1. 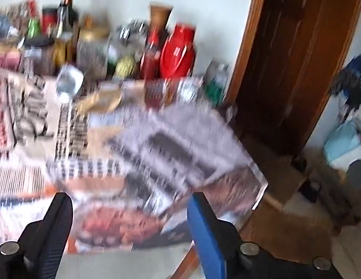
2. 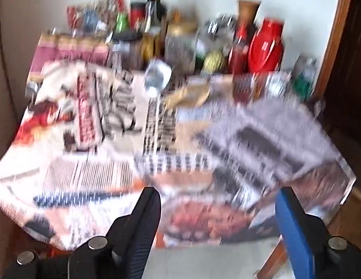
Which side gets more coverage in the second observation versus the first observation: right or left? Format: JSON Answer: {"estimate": "left"}
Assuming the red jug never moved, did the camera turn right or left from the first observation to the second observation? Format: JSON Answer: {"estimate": "left"}
